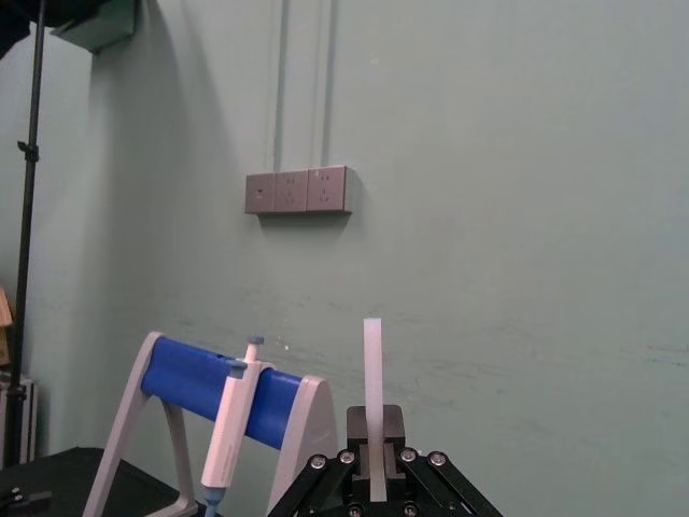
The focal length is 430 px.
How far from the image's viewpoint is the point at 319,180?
0.835 meters

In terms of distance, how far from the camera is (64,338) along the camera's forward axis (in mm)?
1427

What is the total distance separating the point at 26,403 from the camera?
143.7 cm

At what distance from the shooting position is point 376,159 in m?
0.811

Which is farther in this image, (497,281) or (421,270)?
(421,270)

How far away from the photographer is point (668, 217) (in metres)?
0.573

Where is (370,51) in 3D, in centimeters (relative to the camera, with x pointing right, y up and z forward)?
(4.3, 41.9, 82.6)

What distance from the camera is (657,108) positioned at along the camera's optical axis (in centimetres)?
58.3

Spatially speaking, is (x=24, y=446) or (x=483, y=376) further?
(x=24, y=446)

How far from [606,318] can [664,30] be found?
1.334 ft

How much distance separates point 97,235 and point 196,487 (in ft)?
2.708

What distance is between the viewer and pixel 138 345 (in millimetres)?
1195

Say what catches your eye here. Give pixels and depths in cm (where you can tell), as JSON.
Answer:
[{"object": "pipette", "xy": [228, 433], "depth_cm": 40.5}, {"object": "blue-barred stand", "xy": [190, 376], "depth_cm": 50.0}, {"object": "stirring rod", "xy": [371, 372]}]

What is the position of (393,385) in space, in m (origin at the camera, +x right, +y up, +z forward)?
(0.082, -0.219, 0.776)

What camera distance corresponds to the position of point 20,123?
5.356 ft

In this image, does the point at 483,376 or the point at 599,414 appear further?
the point at 483,376

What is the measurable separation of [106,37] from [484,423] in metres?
1.512

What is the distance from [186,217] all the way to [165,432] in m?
0.574
